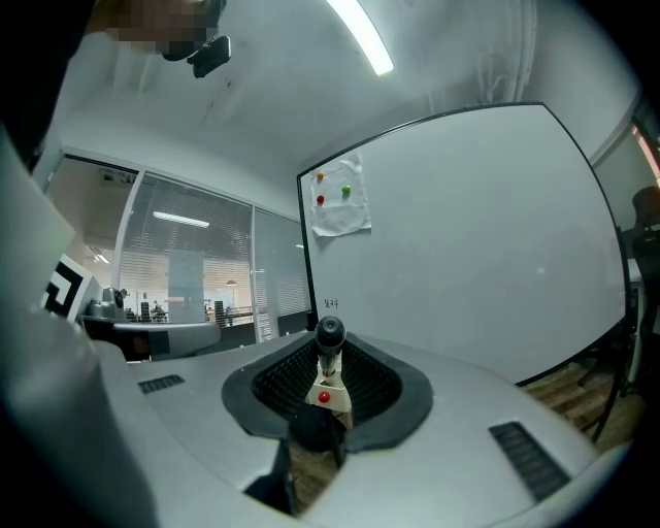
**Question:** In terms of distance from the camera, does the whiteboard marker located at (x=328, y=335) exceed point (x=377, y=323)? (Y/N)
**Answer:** N.

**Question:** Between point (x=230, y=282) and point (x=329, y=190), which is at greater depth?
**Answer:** Point (x=230, y=282).

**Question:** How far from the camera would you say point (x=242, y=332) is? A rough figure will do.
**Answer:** 133 cm.

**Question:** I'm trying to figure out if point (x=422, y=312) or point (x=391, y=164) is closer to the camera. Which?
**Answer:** Point (x=422, y=312).

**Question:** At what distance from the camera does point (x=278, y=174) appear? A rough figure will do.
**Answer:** 222 cm.

